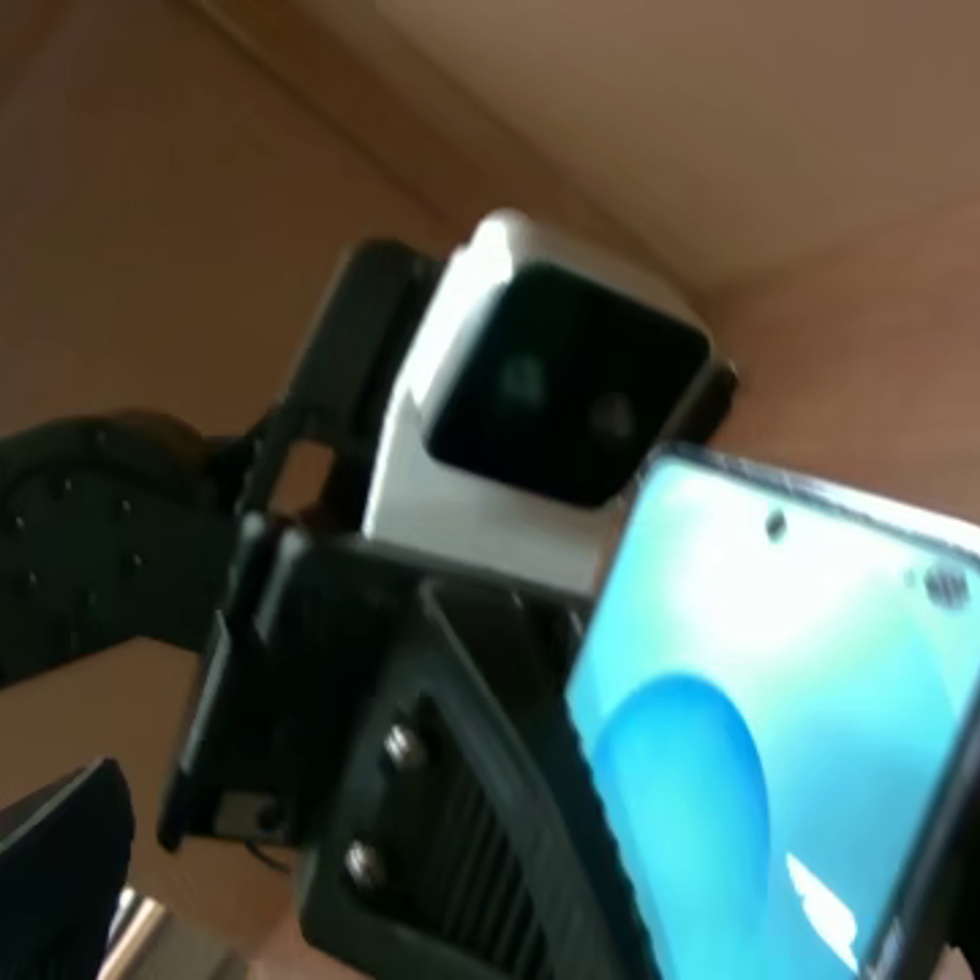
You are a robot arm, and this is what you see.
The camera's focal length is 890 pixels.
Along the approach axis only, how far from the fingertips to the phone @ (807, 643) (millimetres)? Approximately 8 millimetres
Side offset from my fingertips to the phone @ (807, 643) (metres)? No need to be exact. 0.03 metres to the right
